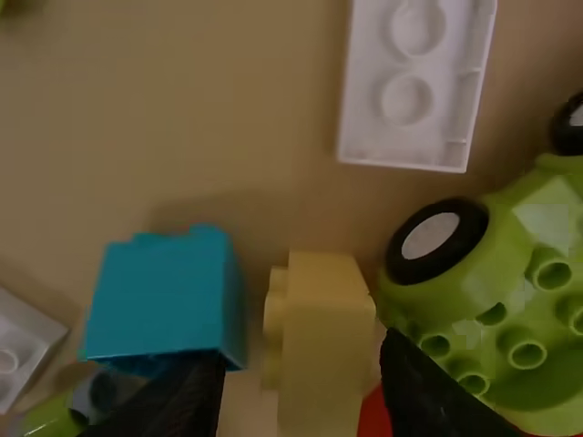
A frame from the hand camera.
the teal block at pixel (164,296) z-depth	8.2 cm
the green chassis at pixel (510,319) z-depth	8.4 cm
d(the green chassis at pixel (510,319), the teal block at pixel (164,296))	8.2 cm
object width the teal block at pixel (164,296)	3.8 cm
